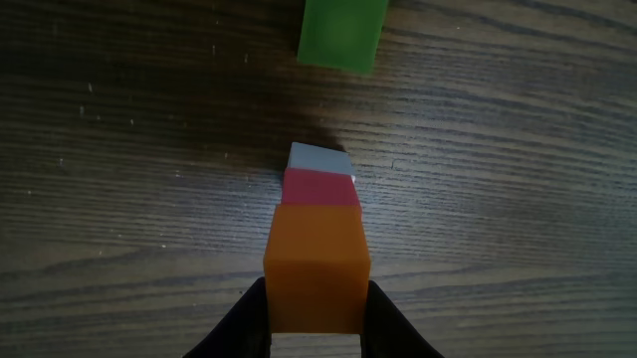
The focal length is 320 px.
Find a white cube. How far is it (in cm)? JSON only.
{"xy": [320, 158], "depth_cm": 13.7}
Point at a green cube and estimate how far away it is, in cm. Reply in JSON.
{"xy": [341, 36], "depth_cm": 10.4}
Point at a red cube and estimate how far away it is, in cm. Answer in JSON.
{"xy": [320, 187], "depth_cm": 11.6}
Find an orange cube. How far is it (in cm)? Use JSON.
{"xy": [318, 253], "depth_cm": 8.1}
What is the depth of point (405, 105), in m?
0.141
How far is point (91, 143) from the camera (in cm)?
14.0
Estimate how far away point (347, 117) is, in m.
0.142
